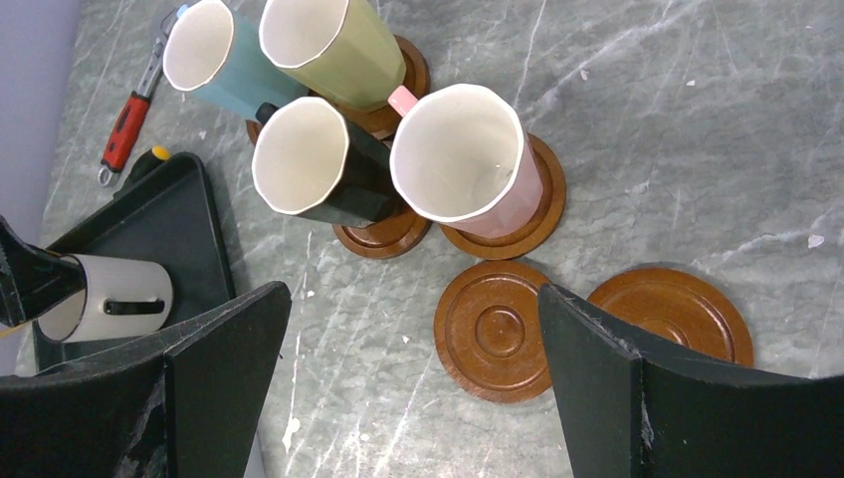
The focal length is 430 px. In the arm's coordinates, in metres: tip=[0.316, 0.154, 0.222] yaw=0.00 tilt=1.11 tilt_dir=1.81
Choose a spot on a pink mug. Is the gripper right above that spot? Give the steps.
Pink mug: pixel (464, 173)
Where the gripper would land: (537, 306)
Gap right in the picture ≈ -0.044 m
Gap up in the picture ≈ 0.101 m
Picture right, in the arm's axes = (cos(yaw), sin(yaw)) = (cos(0.00), sin(0.00)) = (1.000, 0.000)
Picture up, in the arm's axes = (-sin(yaw), cos(yaw)) = (0.000, 1.000)
Move = gap right · picture right + gap up · picture up = -0.044 · (1.000, 0.000) + 0.101 · (0.000, 1.000) = (-0.044, 0.101) m
Goal = tip + move = (0.316, 0.154) + (-0.044, 0.101) = (0.272, 0.255) m
Length of the move = √((-0.044)² + 0.101²) = 0.110 m
Lined up (within 0.02 m)? 0.110 ≥ 0.02, so no
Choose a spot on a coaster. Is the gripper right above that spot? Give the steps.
Coaster: pixel (488, 334)
Where the gripper would land: (537, 306)
Gap right in the picture ≈ -0.038 m
Gap up in the picture ≈ -0.022 m
Picture right, in the arm's axes = (cos(yaw), sin(yaw)) = (cos(0.00), sin(0.00)) = (1.000, 0.000)
Picture up, in the arm's axes = (-sin(yaw), cos(yaw)) = (0.000, 1.000)
Move = gap right · picture right + gap up · picture up = -0.038 · (1.000, 0.000) + (-0.022) · (0.000, 1.000) = (-0.038, -0.022) m
Goal = tip + move = (0.316, 0.154) + (-0.038, -0.022) = (0.278, 0.132) m
Length of the move = √((-0.038)² + (-0.022)²) = 0.044 m
Lined up (within 0.02 m)? 0.044 ≥ 0.02, so no
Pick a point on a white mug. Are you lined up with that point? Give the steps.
White mug: pixel (121, 306)
Where the gripper would land: (537, 306)
Gap right in the picture ≈ -0.399 m
Gap up in the picture ≈ 0.000 m
Picture right, in the arm's axes = (cos(yaw), sin(yaw)) = (cos(0.00), sin(0.00)) = (1.000, 0.000)
Picture up, in the arm's axes = (-sin(yaw), cos(yaw)) = (0.000, 1.000)
Move = gap right · picture right + gap up · picture up = -0.399 · (1.000, 0.000) + 0.000 · (0.000, 1.000) = (-0.399, 0.000) m
Goal = tip + move = (0.316, 0.154) + (-0.399, 0.000) = (-0.083, 0.154) m
Length of the move = √((-0.399)² + 0.000²) = 0.399 m
Lined up (within 0.02 m)? 0.399 ≥ 0.02, so no
